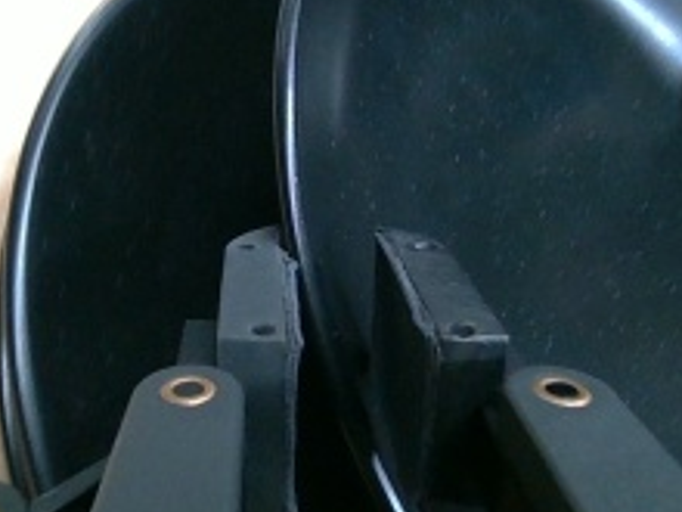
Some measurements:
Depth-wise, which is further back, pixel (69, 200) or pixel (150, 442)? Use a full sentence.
Ranking pixel (69, 200) and pixel (150, 442) by depth, the farther comes out as pixel (69, 200).

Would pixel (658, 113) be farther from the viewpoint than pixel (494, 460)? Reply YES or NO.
YES

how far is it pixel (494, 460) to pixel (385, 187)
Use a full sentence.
The estimated distance from pixel (385, 187) to pixel (494, 460) is 9.1 centimetres.

